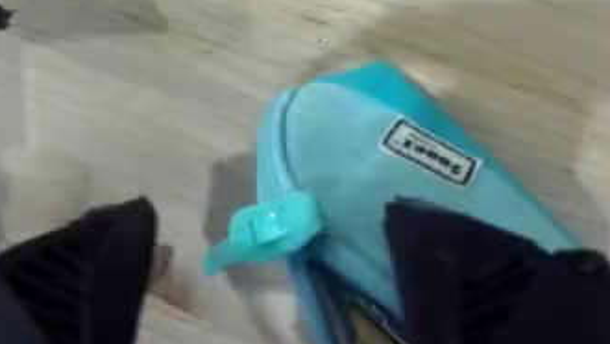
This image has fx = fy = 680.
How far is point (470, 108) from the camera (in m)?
0.278
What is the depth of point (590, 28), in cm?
26.5
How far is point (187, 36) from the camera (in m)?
0.305
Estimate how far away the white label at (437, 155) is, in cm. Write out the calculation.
True size: about 3.4 cm
Edge pixels: (388, 131), (474, 174)
Apparent size = sqrt((474 - 388)^2 + (174 - 131)^2) = 96 px
Distance from the camera = focal length * true size / apparent size = 680 * 3.4 / 96 = 24.1 cm
